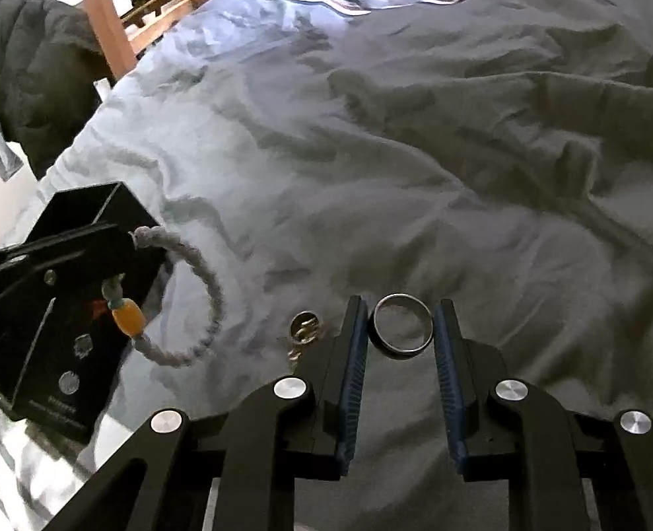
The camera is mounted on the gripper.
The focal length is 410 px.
Let me know how far beyond point (x=308, y=527) point (x=591, y=102) sits along the viewing direction. (Unit: metres) Number only. 0.033
What is the distance between the camera and point (x=490, y=174), in metres? Number only. 0.204
Find the distance between point (x=63, y=81) and the camera. (Unit: metres) Number only. 1.044
When you look at this photo, can you tell me which of the two, point (x=407, y=384) or point (x=142, y=310), is positioned farther away from the camera that took it? point (x=142, y=310)
What depth would a depth sensor at the camera report for point (x=558, y=206), in metres? Number only. 0.179
